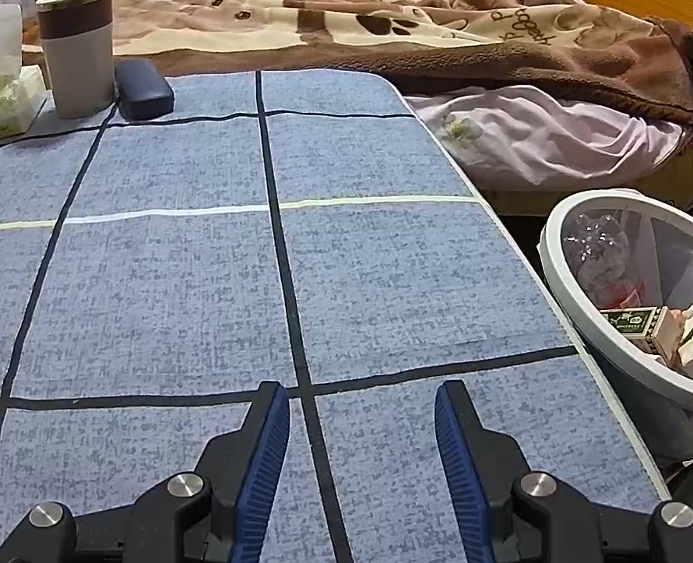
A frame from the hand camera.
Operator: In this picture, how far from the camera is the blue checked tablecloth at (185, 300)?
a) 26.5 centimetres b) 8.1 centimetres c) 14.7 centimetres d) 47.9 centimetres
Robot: a) 26.5 centimetres
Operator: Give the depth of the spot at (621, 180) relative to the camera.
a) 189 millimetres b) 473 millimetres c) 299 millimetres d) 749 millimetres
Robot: d) 749 millimetres
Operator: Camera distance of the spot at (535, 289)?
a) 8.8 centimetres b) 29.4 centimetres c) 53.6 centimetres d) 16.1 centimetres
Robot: b) 29.4 centimetres
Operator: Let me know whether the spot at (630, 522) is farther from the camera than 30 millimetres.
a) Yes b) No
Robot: a) Yes
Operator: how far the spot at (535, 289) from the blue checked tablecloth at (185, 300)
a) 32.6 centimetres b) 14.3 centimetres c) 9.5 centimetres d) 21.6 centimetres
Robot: d) 21.6 centimetres
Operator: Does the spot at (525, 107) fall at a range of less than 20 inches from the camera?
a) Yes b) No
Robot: b) No
